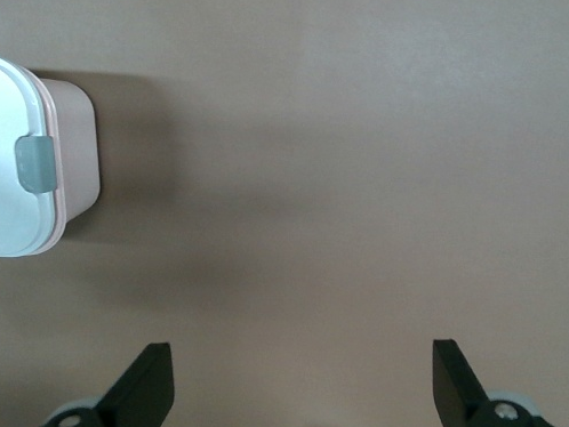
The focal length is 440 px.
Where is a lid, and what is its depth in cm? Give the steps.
Position in the image: (8, 145)
Opposite edges: (10, 63), (10, 256)
Apparent span = 256 - 63 = 193 px
Real span ~ 23.0 cm
Distance from the camera = focal length * real span / apparent span = 440 * 23.0 / 193 = 52.4 cm
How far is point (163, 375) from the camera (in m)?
0.143
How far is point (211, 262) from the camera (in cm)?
70.2
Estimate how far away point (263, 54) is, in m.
0.627
